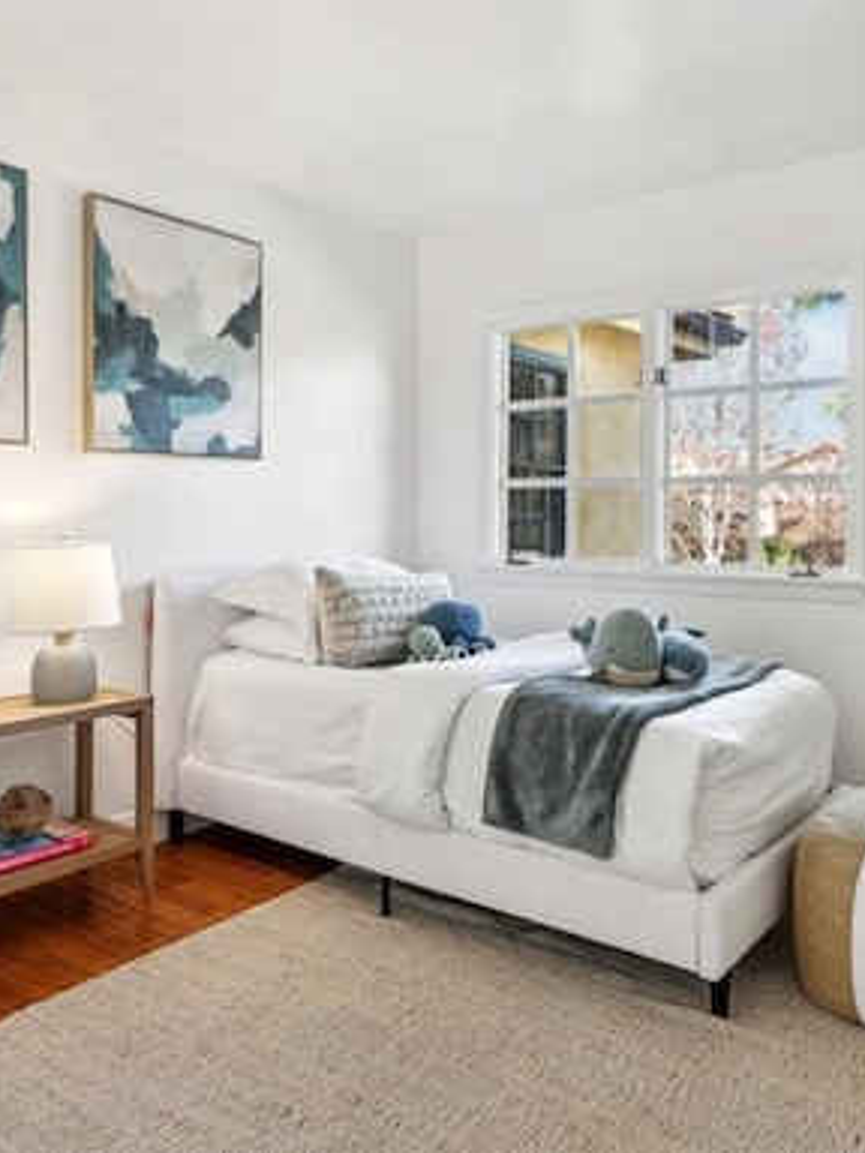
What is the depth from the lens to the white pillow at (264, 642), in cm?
324.2
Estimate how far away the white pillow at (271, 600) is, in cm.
326.8
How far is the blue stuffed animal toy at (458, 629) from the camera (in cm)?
325.4
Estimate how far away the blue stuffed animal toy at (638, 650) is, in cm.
260.4
